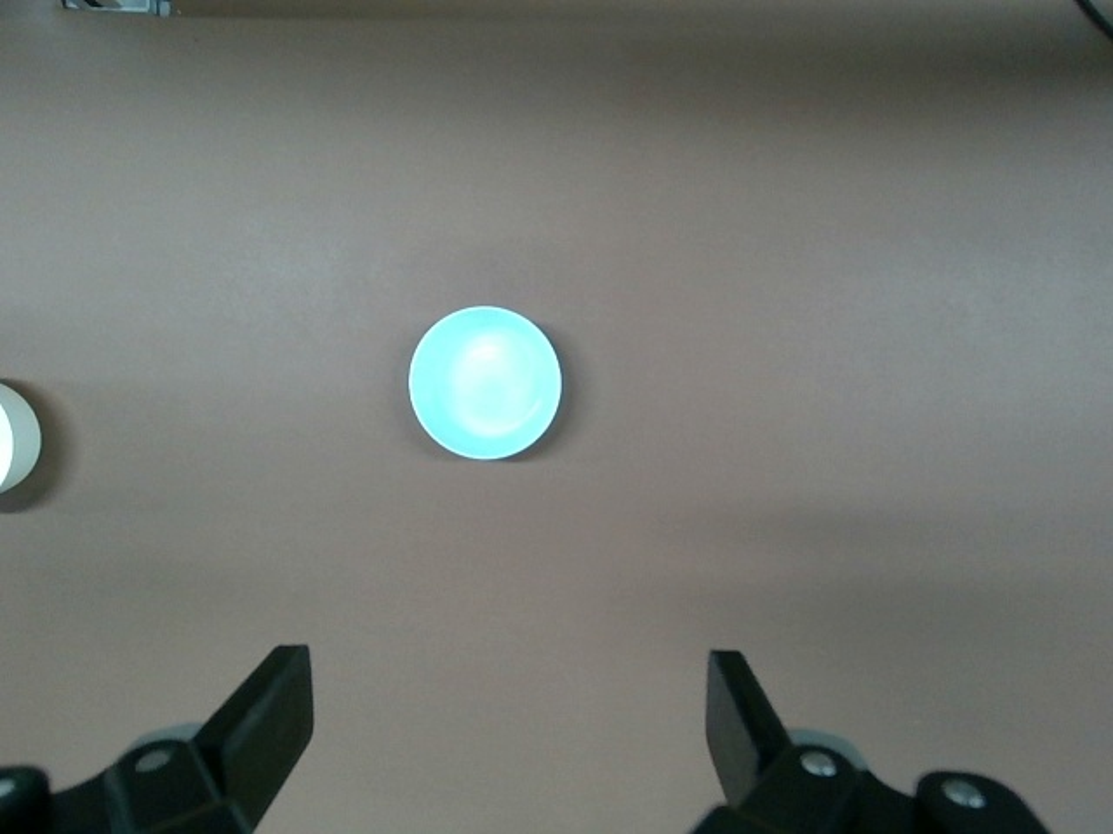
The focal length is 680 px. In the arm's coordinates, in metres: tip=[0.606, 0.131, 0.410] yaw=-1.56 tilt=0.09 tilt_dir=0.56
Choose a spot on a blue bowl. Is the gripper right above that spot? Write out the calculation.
Blue bowl: pixel (484, 369)
Spot straight below the gripper: (565, 468)
Offset right in the image ~ -0.068 m
Offset up in the image ~ 0.086 m
Image right, in the arm's axes = (cos(yaw), sin(yaw)) = (cos(-1.56), sin(-1.56)) = (0.011, -1.000)
Image up, in the arm's axes = (-sin(yaw), cos(yaw)) = (1.000, 0.011)
Move = offset right * image right + offset up * image up = -0.068 * (0.011, -1.000) + 0.086 * (1.000, 0.011) = (0.085, 0.069) m
Goal = tip + move = (0.606, 0.131) + (0.085, 0.069) = (0.691, 0.200) m
Length of the move = sqrt(0.085**2 + 0.069**2) = 0.109 m
Lined up (within 0.02 m)? 0.109 >= 0.02, so no
